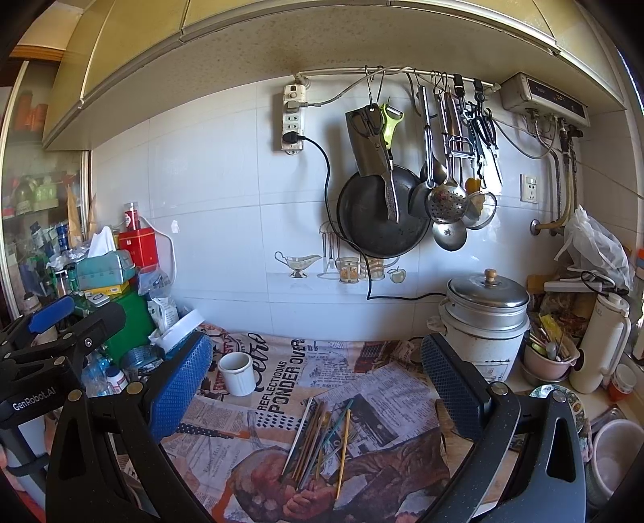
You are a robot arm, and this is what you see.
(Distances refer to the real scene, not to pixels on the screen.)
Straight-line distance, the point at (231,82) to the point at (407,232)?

They're about 65.1 cm apart.

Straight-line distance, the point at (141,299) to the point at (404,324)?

They're about 84.0 cm apart.

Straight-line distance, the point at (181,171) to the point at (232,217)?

They're about 25.0 cm apart.

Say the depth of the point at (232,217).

It's 69.8 cm away.

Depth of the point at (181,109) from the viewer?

Roughly 62.2 cm from the viewpoint.

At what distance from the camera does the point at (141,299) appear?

It's roughly 66.2 cm from the lens.

